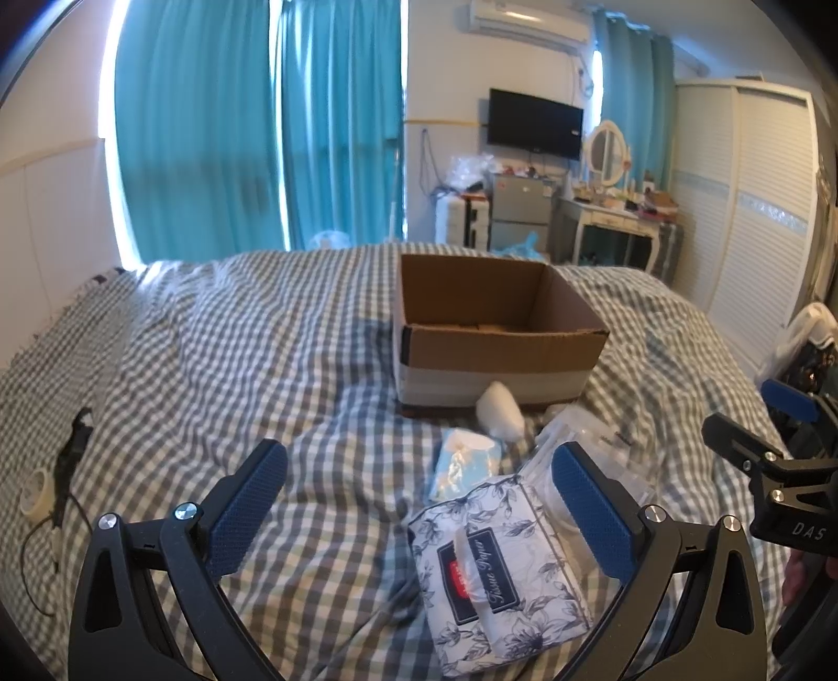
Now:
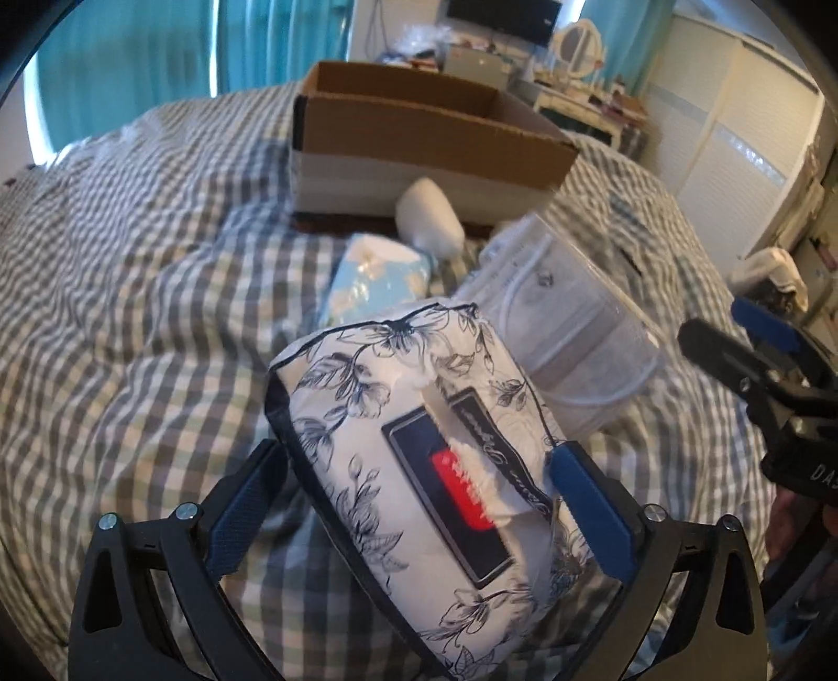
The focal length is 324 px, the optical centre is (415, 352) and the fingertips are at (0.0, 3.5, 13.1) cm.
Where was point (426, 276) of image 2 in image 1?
[499, 456]
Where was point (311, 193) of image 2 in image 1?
[414, 393]
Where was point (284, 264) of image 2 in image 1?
[399, 448]
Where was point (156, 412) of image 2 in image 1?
[310, 544]
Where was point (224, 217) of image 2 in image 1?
[339, 395]
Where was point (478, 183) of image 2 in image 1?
[534, 377]
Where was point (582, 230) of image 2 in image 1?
[618, 388]
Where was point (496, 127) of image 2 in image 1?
[545, 335]
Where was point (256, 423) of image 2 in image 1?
[385, 556]
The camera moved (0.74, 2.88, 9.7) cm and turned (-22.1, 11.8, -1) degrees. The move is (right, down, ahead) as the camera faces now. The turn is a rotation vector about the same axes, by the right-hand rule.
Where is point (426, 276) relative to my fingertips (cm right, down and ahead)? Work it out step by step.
Same point in image 1: (499, 456)
Lens distortion: too large to triangulate
Estimated depth ≈ 18.8 cm
Right of the camera = (x − centre x) × depth / focal length = (426 − 415) × 18.8 / 324 = 0.6 cm
Down from the camera = (y − centre y) × depth / focal length = (276 − 352) × 18.8 / 324 = -4.4 cm
From the fingertips = (right, down, depth) − fingertips = (0.6, -4.4, 18.8) − (0.0, 3.5, 13.1) = (0.6, -7.9, 5.7) cm
Would the fingertips close on that exact spot? no
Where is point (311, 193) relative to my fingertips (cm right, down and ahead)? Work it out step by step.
Same point in image 1: (414, 393)
Lens distortion: too large to triangulate
Estimated depth ≈ 19.1 cm
Right of the camera ≈ -7.0 cm
Down from the camera ≈ -10.7 cm
From the fingertips = (right, down, depth) − fingertips = (-7.0, -10.7, 19.1) − (0.0, 3.5, 13.1) = (-7.0, -14.2, 6.0) cm
Would the fingertips close on that exact spot? no
